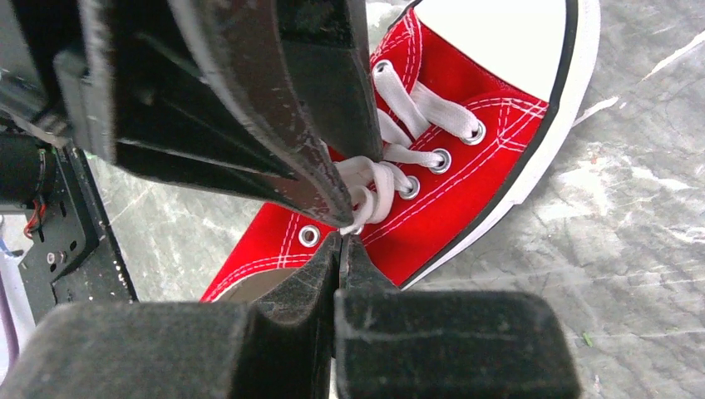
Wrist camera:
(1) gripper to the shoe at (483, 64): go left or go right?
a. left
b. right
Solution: b.
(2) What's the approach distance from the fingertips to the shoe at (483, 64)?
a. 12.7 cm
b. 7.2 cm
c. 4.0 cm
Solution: c.
